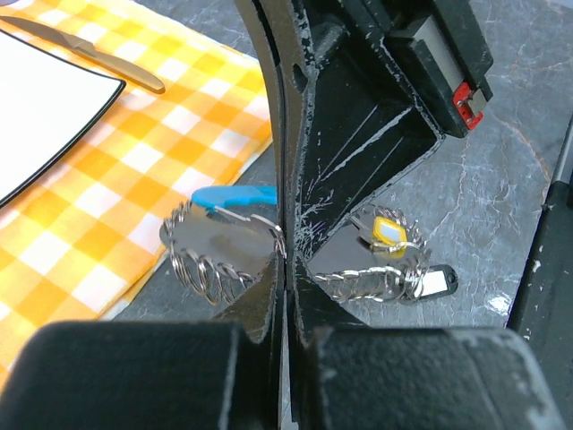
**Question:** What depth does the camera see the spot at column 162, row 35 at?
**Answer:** Around 36.7 cm.

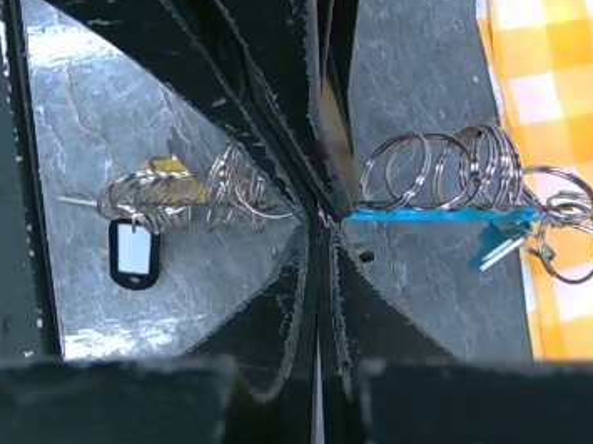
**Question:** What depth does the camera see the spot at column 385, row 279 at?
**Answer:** Around 32.6 cm.

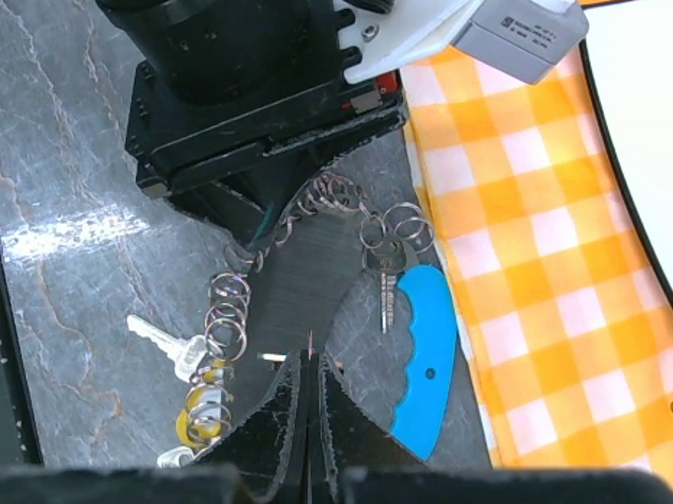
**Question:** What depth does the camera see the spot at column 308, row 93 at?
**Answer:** Around 17.4 cm.

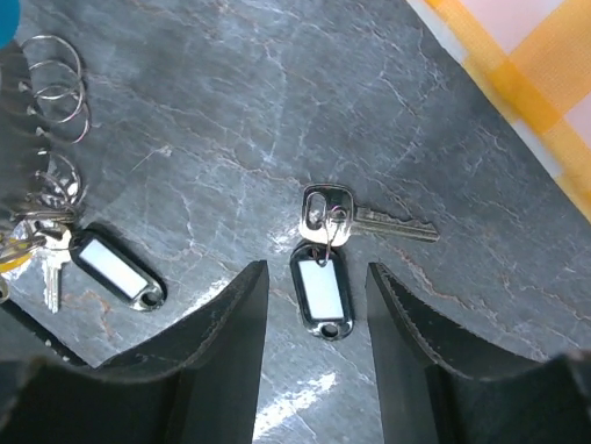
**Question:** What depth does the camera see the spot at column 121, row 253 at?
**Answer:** Around 20.1 cm.

